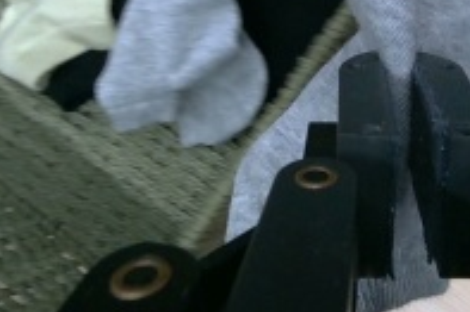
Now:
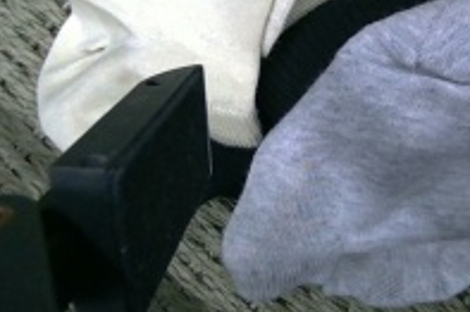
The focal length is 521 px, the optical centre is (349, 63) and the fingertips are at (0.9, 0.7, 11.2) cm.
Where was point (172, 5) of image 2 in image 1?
out of view
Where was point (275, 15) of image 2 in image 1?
out of view
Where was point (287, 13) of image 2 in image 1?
out of view
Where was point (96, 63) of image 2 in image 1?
[21, 16]
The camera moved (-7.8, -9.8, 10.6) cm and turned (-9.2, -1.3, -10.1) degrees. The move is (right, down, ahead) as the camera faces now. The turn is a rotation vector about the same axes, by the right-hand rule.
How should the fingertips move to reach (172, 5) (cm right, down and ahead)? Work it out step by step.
In image 1: out of view, so can't triangulate
Estimated depth: about 15.3 cm
Right of the camera = (x - centre x) * depth / focal length = (172 - 349) * 15.3 / 521 = -5.2 cm
Down from the camera = (y - centre y) * depth / focal length = (5 - 63) * 15.3 / 521 = -1.7 cm
From the fingertips = (right, down, depth) - fingertips = (-5.2, -1.7, 15.3) - (0.9, 0.7, 11.2) = (-6.1, -2.4, 4.1) cm
Would closing now pinch that exact spot? no
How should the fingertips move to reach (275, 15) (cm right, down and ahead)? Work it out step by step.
In image 1: out of view, so can't triangulate
Estimated depth: about 14.4 cm
Right of the camera = (x - centre x) * depth / focal length = (275 - 349) * 14.4 / 521 = -2.0 cm
Down from the camera = (y - centre y) * depth / focal length = (15 - 63) * 14.4 / 521 = -1.3 cm
From the fingertips = (right, down, depth) - fingertips = (-2.0, -1.3, 14.4) - (0.9, 0.7, 11.2) = (-2.9, -2.0, 3.2) cm
Would closing now pinch that exact spot? no
